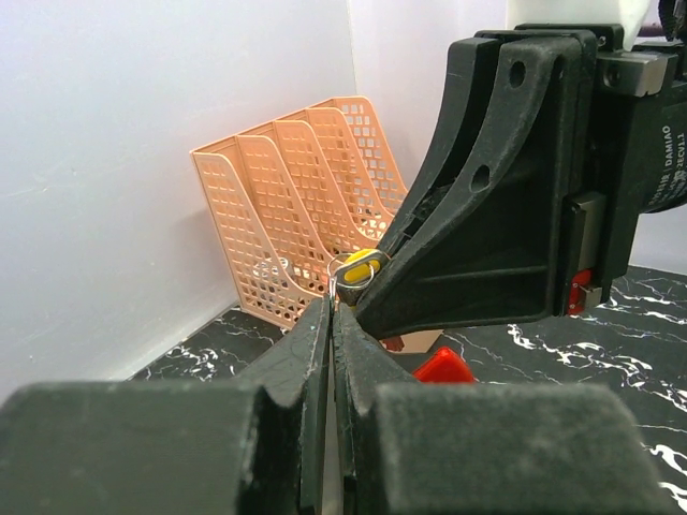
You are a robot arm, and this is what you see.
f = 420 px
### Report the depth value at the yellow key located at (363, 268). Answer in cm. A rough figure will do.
16 cm

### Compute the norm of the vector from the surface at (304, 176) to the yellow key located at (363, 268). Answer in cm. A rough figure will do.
56 cm

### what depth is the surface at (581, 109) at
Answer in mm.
125 mm

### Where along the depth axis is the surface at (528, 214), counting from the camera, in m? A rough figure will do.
0.15 m

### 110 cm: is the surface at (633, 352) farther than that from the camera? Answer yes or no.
no

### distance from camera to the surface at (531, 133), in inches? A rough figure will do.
5 in

